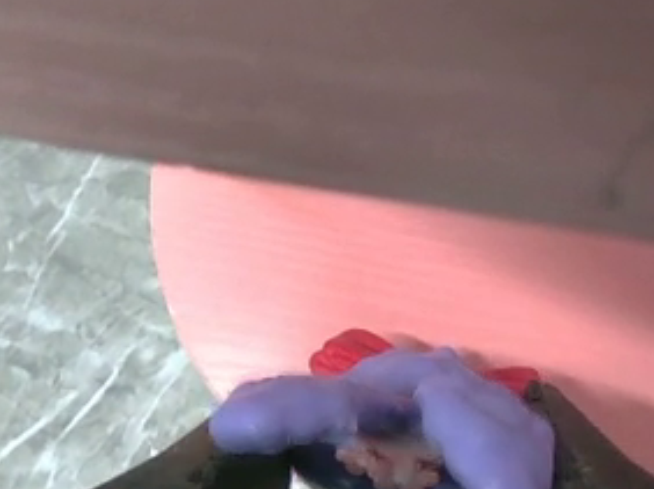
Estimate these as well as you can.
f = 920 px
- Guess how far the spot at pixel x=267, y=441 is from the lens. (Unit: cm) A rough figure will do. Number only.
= 13
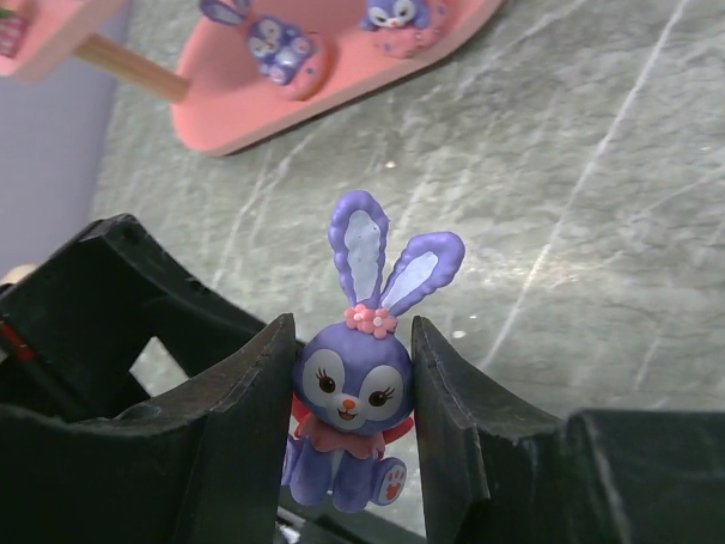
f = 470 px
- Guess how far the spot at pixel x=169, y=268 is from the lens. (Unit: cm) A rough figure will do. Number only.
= 19
